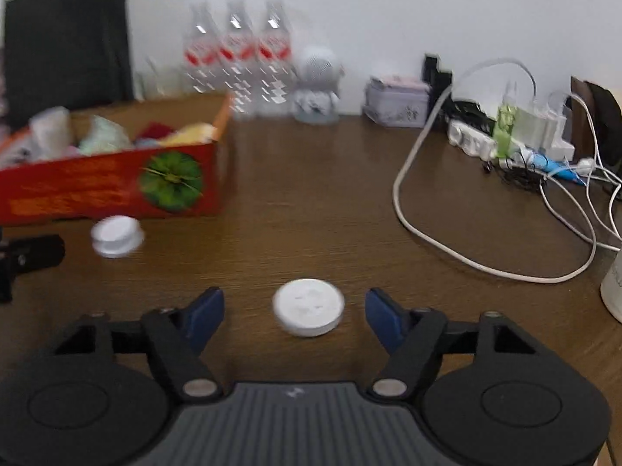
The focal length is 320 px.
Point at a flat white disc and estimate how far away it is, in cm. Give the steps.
Pixel: (308, 308)
Edges: (272, 307), (344, 307)
Apparent size = 344 - 272 = 72 px
Actual size ≈ 4.2 cm
Distance from the camera = focal length * actual size / apparent size = 320 * 4.2 / 72 = 18.7 cm
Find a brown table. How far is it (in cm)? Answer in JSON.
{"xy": [339, 208], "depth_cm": 29.7}
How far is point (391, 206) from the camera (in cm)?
30.2
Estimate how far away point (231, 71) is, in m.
0.50
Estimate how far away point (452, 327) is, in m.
0.09
